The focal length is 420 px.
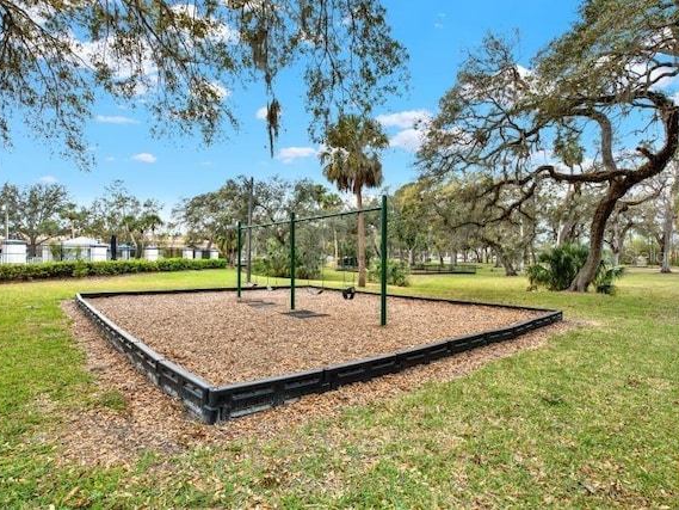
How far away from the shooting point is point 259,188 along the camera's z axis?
25.6 m

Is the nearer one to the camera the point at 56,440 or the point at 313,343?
the point at 56,440

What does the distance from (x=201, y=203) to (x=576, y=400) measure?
92.4 ft

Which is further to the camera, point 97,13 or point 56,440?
point 97,13

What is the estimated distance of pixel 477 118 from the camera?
35.6 ft

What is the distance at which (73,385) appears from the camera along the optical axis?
352cm

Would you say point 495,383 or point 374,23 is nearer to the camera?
point 495,383

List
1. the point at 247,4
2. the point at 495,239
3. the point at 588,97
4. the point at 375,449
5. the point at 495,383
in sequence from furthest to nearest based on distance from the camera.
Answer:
the point at 495,239 → the point at 588,97 → the point at 247,4 → the point at 495,383 → the point at 375,449

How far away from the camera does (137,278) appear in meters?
16.0

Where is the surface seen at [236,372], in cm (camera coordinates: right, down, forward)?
(-96, 109, 386)

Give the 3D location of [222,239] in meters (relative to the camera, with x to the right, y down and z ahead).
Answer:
(-7.51, -0.99, 26.50)

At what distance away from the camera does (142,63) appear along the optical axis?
17.7 feet

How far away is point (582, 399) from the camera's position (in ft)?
11.1

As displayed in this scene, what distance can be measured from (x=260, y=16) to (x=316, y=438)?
4402mm

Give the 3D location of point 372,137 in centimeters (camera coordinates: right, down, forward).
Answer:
(45, -159, 568)

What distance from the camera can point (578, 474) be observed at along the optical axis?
7.44 ft

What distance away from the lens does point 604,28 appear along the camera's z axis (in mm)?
6157

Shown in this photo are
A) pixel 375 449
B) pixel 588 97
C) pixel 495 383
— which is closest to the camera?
pixel 375 449

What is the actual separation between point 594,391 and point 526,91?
26.6 ft

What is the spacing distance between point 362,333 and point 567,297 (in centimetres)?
740

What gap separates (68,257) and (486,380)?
1004 inches

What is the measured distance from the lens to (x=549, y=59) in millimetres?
8025

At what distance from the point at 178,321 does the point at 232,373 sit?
3.14 meters
